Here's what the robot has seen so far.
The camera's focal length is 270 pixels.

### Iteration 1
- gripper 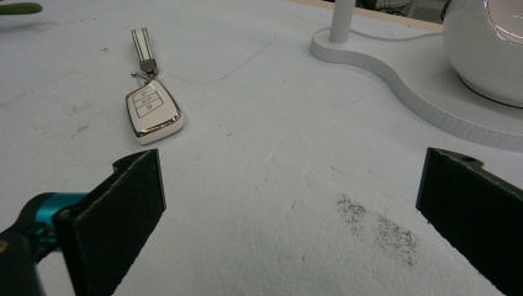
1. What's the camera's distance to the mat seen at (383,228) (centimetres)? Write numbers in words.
Sixteen centimetres.
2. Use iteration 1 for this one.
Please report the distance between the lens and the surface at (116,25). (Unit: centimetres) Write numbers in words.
Thirty-seven centimetres.

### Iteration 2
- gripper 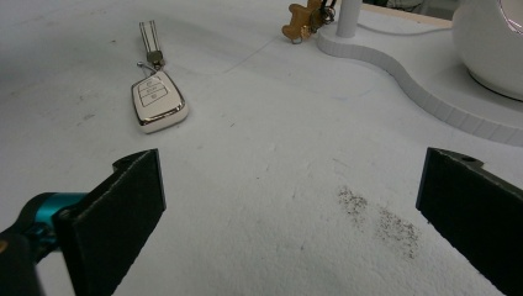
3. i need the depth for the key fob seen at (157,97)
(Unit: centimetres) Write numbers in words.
Twenty-two centimetres.

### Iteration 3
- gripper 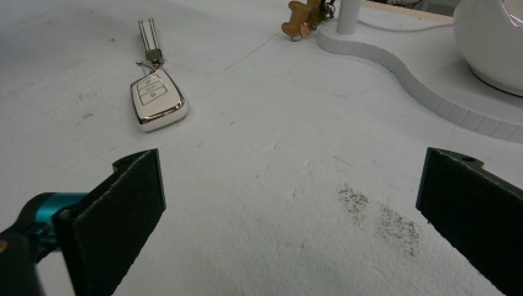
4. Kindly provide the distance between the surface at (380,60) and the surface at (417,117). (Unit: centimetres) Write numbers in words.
Eight centimetres.

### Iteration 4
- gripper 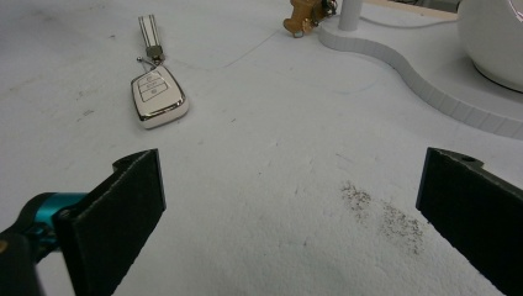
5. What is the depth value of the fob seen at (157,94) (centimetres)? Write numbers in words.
Twenty-one centimetres.
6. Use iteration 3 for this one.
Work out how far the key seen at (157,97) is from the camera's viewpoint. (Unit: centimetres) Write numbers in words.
Twenty-two centimetres.
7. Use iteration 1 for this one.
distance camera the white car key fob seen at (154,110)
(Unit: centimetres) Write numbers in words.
Twenty-two centimetres.
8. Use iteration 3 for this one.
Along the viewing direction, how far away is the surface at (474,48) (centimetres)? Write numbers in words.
Twenty centimetres.
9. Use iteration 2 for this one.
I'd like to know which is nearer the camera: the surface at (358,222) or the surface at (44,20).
The surface at (358,222).
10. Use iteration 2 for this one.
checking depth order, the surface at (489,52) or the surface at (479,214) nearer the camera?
The surface at (479,214).
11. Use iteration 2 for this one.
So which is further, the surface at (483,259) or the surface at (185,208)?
The surface at (185,208).
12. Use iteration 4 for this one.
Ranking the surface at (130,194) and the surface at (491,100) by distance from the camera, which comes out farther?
The surface at (491,100).
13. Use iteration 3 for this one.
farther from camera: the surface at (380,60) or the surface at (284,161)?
The surface at (380,60).
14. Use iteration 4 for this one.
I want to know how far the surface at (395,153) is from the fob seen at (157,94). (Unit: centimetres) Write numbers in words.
Nineteen centimetres.
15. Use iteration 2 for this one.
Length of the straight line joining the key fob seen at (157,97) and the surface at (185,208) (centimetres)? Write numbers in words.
Ten centimetres.
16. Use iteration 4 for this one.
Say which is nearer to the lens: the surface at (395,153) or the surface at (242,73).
The surface at (395,153).
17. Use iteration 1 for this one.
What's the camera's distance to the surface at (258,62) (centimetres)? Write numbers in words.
Twenty-nine centimetres.
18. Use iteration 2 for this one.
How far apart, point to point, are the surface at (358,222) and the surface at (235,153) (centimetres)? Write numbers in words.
Ten centimetres.
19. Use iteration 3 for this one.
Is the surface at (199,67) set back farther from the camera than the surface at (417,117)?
Yep.
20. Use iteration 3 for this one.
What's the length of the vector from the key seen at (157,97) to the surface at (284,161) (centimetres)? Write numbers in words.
Twelve centimetres.
